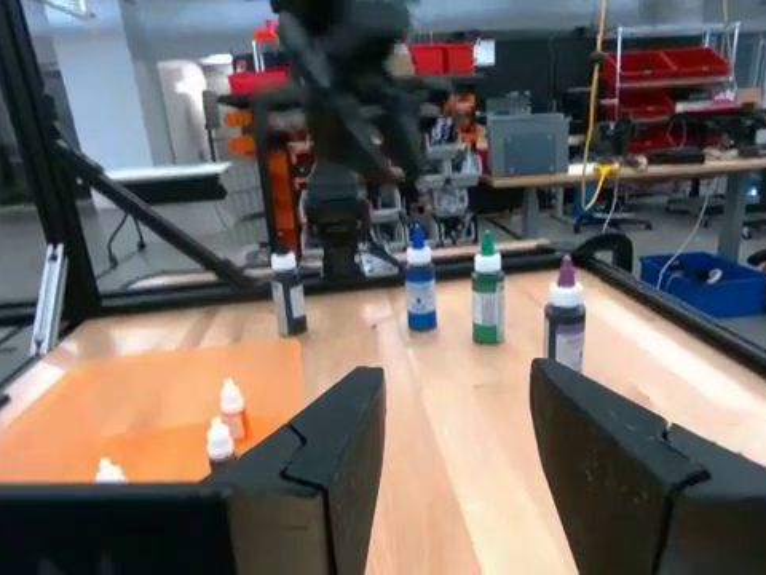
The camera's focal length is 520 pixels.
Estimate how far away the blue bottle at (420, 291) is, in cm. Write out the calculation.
Actual size ≈ 12.0 cm
Opposite edges: (417, 224), (422, 329)
Apparent size = √((422 - 417)² + (329 - 224)²) = 105 px
Distance = focal length × actual size / apparent size = 520 × 12.0 / 105 = 59.4 cm
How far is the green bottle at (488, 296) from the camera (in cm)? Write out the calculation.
Actual size ≈ 12.0 cm
Opposite edges: (488, 230), (488, 344)
Apparent size = 344 - 230 = 114 px
Distance = focal length × actual size / apparent size = 520 × 12.0 / 114 = 54.7 cm
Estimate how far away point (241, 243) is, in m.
2.854
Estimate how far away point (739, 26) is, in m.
4.326
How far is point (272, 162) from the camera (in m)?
2.379
